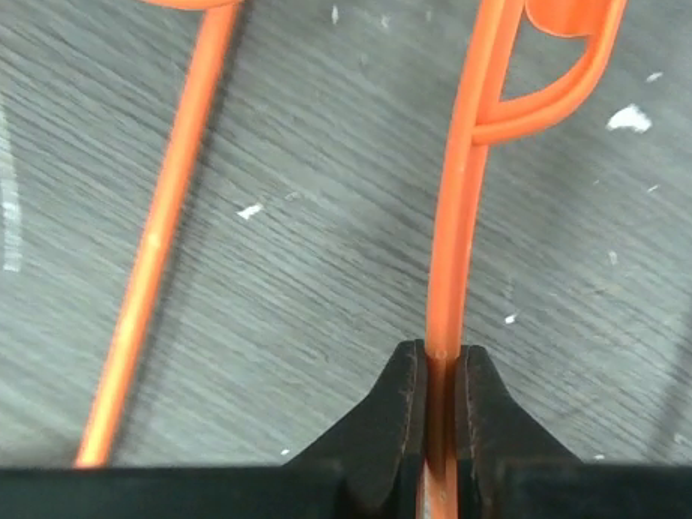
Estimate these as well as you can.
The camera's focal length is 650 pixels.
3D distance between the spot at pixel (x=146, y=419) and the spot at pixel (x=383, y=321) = 77 mm
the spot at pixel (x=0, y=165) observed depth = 199 mm
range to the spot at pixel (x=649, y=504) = 31 mm
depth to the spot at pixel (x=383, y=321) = 185 mm
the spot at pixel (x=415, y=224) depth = 180 mm
